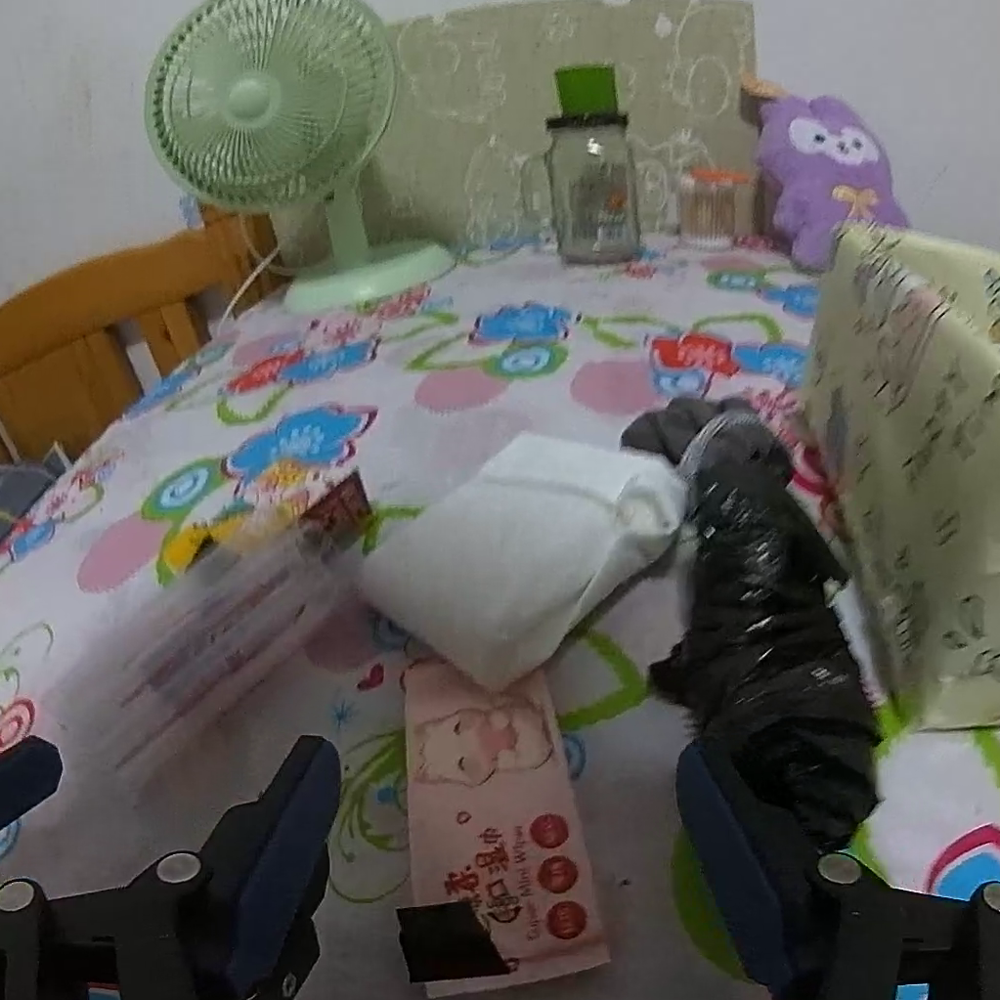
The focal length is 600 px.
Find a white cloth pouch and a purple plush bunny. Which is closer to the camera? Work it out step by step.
White cloth pouch: at (503, 563), depth ≈ 16.7 cm
Purple plush bunny: at (830, 171), depth ≈ 37.8 cm
Depths: 16.7 < 37.8
Closer to the camera: white cloth pouch
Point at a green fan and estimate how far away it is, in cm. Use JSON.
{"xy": [281, 113], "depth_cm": 32.1}
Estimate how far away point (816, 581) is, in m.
0.141
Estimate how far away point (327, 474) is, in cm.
21.8
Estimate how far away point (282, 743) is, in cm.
16.6
